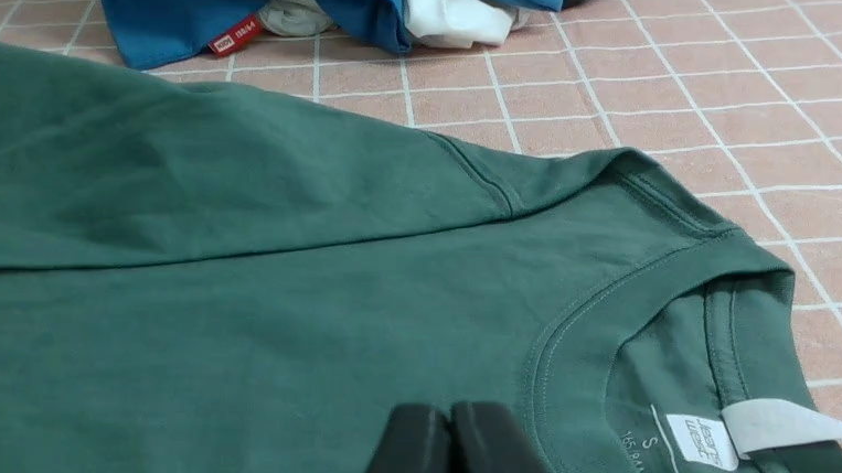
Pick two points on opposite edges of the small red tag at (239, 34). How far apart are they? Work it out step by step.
Real size ≈ 3.1 cm
Edges: (214, 52), (259, 22)
Size in the image = sqrt((259 - 214)^2 + (52 - 22)^2) = 54 px
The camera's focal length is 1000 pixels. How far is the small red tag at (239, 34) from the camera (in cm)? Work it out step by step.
Depth = focal length * real size / size in the image = 1000 * 3.1 / 54 = 57.4 cm
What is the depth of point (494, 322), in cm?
37.6
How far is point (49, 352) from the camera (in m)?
0.370
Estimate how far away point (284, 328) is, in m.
0.377
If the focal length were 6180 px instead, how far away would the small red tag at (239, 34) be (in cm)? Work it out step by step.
Depth = focal length * real size / size in the image = 6180 * 3.1 / 54 = 354.8 cm
